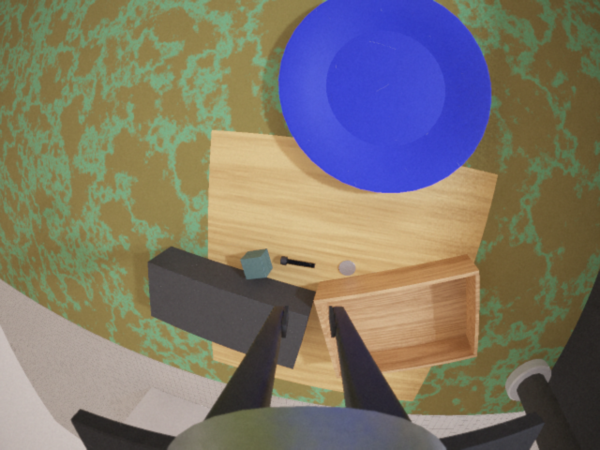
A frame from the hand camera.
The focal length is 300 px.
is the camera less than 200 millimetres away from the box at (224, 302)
no
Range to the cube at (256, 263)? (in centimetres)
37.9
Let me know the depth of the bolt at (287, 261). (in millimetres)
391
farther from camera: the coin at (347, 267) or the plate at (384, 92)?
coin
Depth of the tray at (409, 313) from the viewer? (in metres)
0.385
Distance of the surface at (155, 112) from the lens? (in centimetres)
37.5
